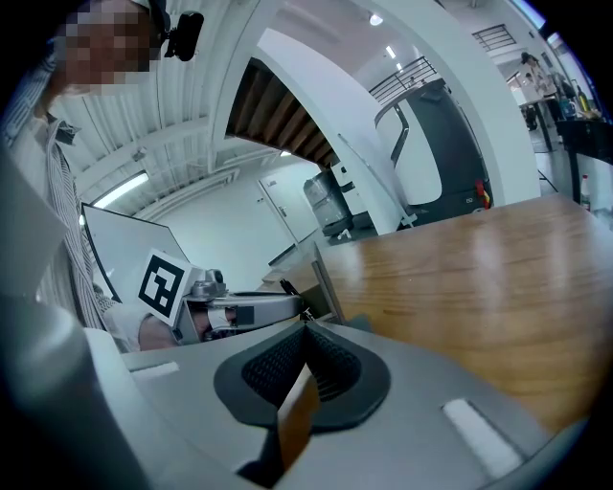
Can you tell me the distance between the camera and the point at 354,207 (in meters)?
1.87

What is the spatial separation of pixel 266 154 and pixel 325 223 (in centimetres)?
205.8

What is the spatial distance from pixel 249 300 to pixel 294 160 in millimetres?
4811

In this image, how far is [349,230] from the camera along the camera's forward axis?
218.2 cm

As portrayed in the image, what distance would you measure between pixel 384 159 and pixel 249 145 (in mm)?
2528

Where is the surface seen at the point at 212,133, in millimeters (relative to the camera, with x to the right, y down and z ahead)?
(-1331, -1587, 1501)

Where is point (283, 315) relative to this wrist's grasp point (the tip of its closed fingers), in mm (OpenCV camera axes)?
(-20, 24, 45)

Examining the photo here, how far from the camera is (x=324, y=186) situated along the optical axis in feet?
7.17

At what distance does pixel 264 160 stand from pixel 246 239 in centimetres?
203.7

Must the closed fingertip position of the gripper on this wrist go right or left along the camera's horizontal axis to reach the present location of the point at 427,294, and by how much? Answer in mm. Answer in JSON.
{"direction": "right", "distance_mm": 197}

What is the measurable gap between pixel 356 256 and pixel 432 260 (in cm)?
23.0

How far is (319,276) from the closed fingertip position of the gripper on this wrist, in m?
0.04

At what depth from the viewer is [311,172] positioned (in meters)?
4.36

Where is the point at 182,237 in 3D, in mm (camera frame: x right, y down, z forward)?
(-2561, -179, 2431)

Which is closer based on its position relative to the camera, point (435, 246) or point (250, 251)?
point (435, 246)

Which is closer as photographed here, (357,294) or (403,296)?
(403,296)

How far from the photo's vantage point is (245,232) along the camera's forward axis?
3150 mm

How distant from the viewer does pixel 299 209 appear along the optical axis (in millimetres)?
3969

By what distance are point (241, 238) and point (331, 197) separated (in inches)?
84.43

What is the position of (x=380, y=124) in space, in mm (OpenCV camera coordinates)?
(578, -959, 865)

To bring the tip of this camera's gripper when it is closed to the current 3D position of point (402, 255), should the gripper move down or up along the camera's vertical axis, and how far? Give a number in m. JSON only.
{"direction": "up", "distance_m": 0.033}

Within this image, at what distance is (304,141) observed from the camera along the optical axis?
2268mm

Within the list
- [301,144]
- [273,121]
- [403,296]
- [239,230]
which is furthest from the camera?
[239,230]

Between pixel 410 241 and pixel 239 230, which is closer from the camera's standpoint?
pixel 410 241

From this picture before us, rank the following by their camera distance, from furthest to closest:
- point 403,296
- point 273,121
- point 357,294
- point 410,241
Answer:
point 273,121 > point 410,241 > point 357,294 > point 403,296

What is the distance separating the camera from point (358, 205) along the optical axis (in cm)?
180.7

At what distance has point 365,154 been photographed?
104.4 centimetres
